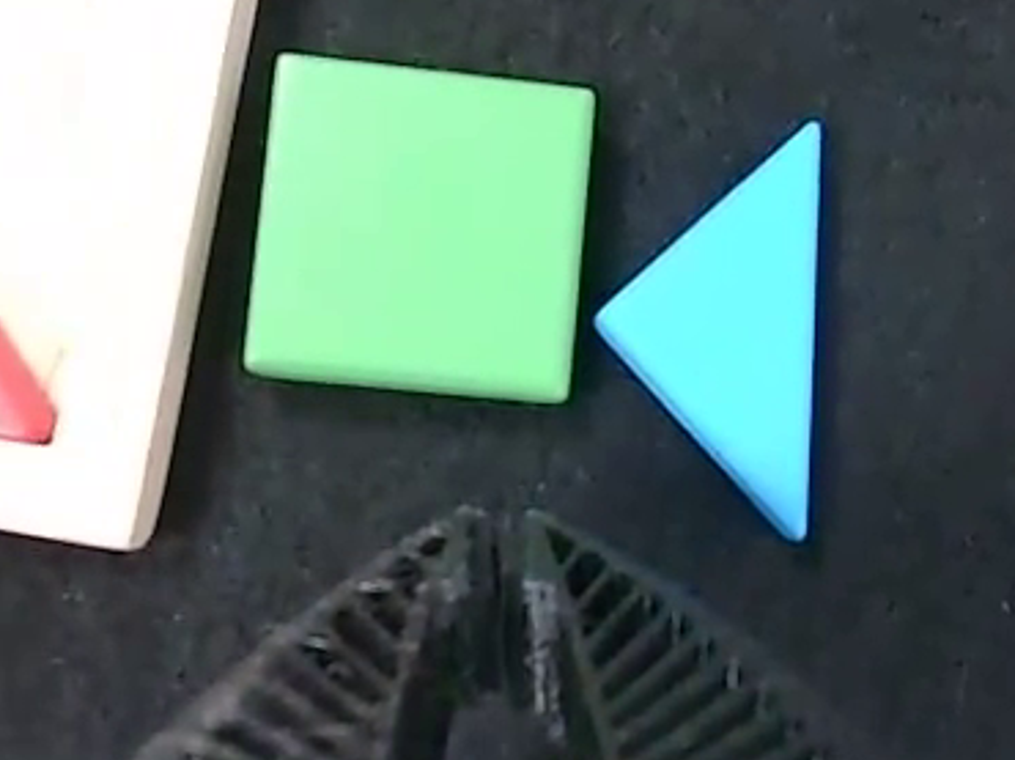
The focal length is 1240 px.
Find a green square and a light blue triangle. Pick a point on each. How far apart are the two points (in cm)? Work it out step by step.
Green square: pixel (421, 231), depth: about 14.2 cm
Light blue triangle: pixel (736, 330), depth: about 14.5 cm
Offset across the image: about 3.8 cm
Depth offset = 14.5 - 14.2 = 0.3 cm
Distance = sqrt(offset across the image^2 + depth offset^2) = sqrt(3.8^2 + 0.3^2) = 3.8 cm
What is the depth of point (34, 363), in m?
0.145
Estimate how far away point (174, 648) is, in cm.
14.7
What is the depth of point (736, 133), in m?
0.155
